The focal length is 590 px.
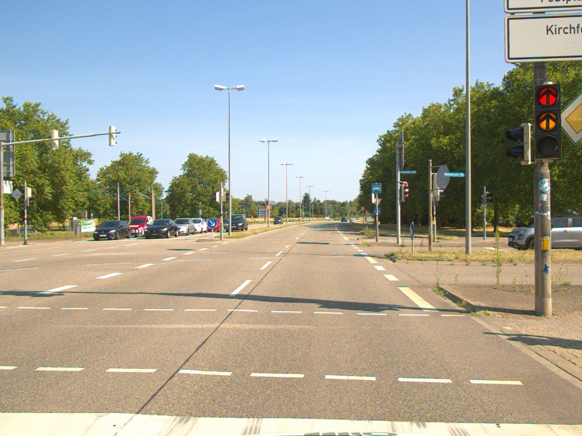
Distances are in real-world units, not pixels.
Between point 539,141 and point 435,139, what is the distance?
53.6m

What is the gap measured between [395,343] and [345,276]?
845cm

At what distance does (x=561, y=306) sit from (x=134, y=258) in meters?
15.5

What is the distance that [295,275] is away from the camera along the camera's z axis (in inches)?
613

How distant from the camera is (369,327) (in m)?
8.27

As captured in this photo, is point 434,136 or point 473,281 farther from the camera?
point 434,136

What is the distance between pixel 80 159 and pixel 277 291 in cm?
6369

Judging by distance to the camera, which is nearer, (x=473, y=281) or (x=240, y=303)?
(x=240, y=303)

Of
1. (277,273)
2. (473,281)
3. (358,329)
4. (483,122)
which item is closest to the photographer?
(358,329)

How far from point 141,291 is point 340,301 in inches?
166

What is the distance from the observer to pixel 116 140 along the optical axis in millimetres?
36547

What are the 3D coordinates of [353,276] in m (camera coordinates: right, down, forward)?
(1.64, 1.48, 15.44)

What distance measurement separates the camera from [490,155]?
47.1 metres

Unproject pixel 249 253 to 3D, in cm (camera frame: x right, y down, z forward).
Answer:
(-172, 141, 2471)

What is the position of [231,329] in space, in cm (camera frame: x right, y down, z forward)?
(-80, 143, 798)

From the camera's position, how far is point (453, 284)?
512 inches

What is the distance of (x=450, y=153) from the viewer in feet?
201

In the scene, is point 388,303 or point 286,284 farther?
point 286,284

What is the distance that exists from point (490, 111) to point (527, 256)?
29.0 metres

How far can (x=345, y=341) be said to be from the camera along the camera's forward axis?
7.44 metres

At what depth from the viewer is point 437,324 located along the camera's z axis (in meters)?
8.50

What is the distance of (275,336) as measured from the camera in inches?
303

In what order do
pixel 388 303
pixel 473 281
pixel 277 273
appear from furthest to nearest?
pixel 277 273
pixel 473 281
pixel 388 303
